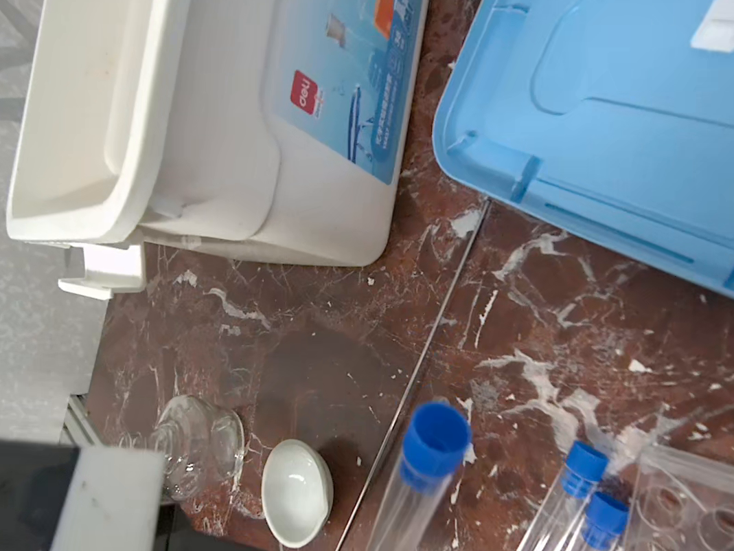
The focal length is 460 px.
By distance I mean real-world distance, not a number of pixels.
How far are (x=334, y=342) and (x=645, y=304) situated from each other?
20.1 cm

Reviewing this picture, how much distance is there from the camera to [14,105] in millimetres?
617

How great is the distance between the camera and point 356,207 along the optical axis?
11.14 inches

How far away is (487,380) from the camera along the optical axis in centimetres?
25.0

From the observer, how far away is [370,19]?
28.0 cm

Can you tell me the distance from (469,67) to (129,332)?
51.1cm

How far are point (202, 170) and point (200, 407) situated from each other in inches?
9.08

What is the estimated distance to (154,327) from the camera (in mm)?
545

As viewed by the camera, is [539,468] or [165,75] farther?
[539,468]

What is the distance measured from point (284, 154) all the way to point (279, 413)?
0.20 metres

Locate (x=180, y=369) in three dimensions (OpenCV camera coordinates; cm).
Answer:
(-19.8, 9.5, 48.6)

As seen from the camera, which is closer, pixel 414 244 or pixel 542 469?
pixel 542 469

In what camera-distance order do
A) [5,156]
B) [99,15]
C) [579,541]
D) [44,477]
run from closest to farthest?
[44,477] < [579,541] < [99,15] < [5,156]

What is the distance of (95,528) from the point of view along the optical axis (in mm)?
97

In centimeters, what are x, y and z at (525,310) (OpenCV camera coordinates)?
(8.4, 1.8, 24.3)

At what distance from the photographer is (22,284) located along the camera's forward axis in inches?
25.49

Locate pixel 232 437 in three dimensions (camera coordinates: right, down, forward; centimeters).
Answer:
(-11.3, 13.0, 38.1)

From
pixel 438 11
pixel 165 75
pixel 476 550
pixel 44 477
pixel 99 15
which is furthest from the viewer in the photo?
pixel 99 15

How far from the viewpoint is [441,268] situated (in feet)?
0.94

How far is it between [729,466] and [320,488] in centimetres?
22.2

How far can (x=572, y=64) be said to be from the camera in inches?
9.80

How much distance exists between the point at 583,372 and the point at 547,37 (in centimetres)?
16.7

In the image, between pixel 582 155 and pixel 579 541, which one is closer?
pixel 579 541
